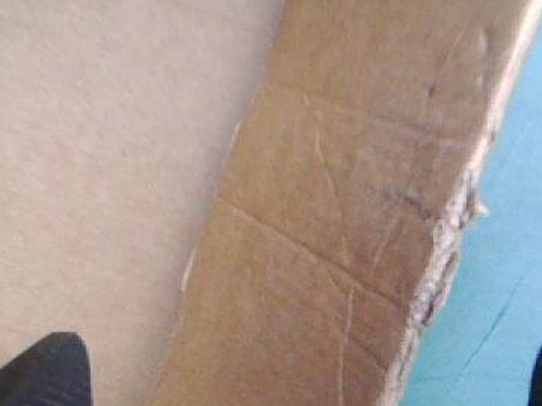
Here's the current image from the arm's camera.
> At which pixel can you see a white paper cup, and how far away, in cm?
not in the image
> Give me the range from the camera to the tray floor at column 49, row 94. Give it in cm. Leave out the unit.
25.4
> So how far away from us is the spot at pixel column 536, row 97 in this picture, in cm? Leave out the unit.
24.7
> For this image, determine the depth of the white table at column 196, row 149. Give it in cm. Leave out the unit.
not in view
